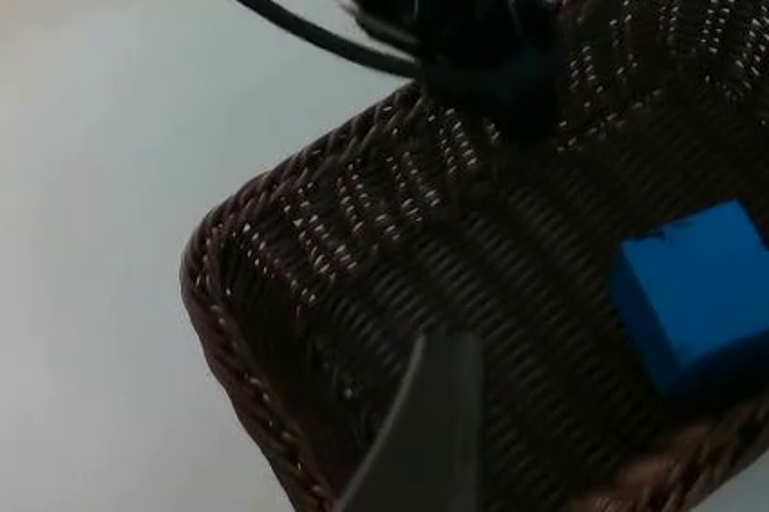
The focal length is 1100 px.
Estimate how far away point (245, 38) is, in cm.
56.9
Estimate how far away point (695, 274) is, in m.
0.412
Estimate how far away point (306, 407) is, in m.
0.420
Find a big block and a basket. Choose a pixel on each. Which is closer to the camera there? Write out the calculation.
Big block: at (706, 295), depth: about 40.8 cm
Basket: at (438, 243), depth: about 48.6 cm
Comparison: 40.8 < 48.6
Closer: big block
